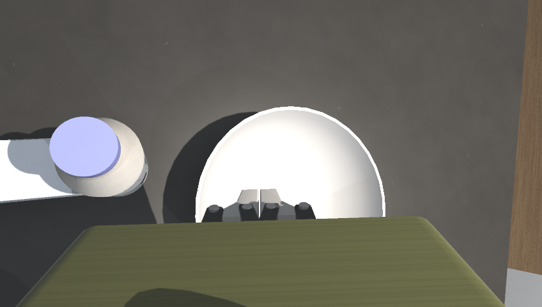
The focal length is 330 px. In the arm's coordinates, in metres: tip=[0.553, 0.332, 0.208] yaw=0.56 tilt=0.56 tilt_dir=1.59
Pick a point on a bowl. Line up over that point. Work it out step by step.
Bowl: pixel (294, 165)
Where the gripper would land: (216, 200)
Offset right in the image: about 0.088 m
Offset up in the image: about 0.035 m
Image right, in the arm's axes = (cos(yaw), sin(yaw)) = (cos(0.56), sin(0.56)) = (0.847, 0.531)
Image up, in the arm's axes = (-sin(yaw), cos(yaw)) = (-0.531, 0.847)
Move = offset right * image right + offset up * image up = 0.088 * (0.847, 0.531) + 0.035 * (-0.531, 0.847) = (0.056, 0.076) m
New position = tip + move = (0.553, 0.332) + (0.056, 0.076) = (0.609, 0.408) m
Distance to move = sqrt(0.056^2 + 0.076^2) = 0.094 m
Already lined up (within 0.02 m)? 0.094 >= 0.02, so no
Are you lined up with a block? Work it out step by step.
Block: pixel (29, 172)
Where the gripper would land: (216, 200)
Offset right in the image: about -0.136 m
Offset up in the image: about 0.025 m
Image right, in the arm's axes = (cos(yaw), sin(yaw)) = (cos(0.56), sin(0.56)) = (0.847, 0.531)
Image up, in the arm's axes = (-sin(yaw), cos(yaw)) = (-0.531, 0.847)
Move = offset right * image right + offset up * image up = -0.136 * (0.847, 0.531) + 0.025 * (-0.531, 0.847) = (-0.128, -0.051) m
New position = tip + move = (0.553, 0.332) + (-0.128, -0.051) = (0.425, 0.281) m
Distance to move = sqrt((-0.128)^2 + (-0.051)^2) = 0.138 m
Lined up (within 0.02 m)? 0.138 >= 0.02, so no
